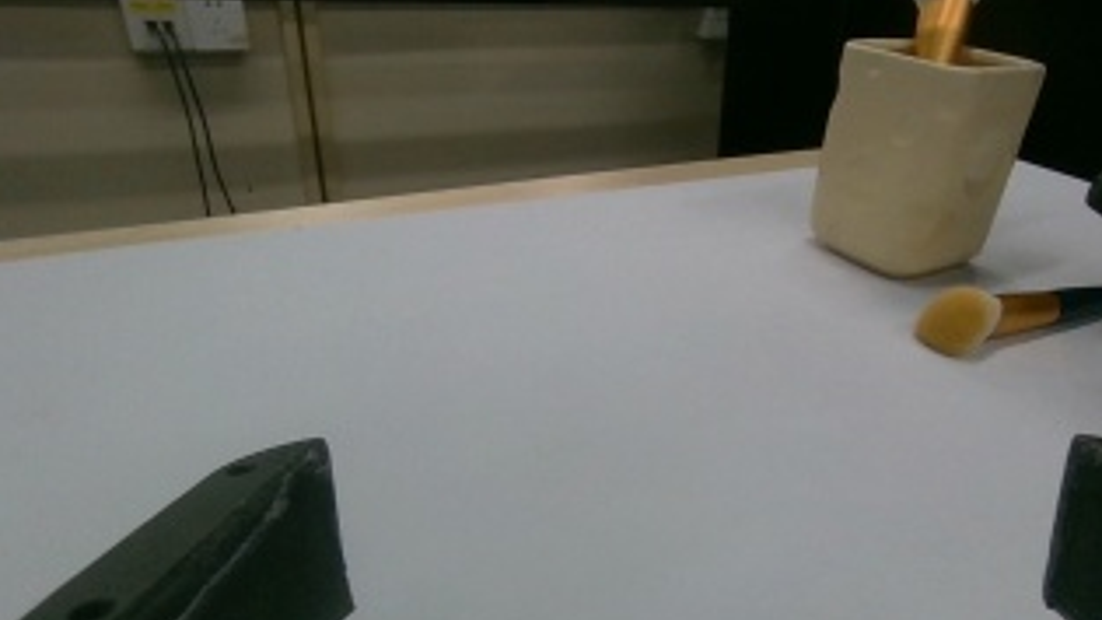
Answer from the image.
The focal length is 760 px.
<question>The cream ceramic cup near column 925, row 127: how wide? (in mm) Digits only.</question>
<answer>95</answer>
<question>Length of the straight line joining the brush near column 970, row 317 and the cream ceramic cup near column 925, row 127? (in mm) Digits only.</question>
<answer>101</answer>
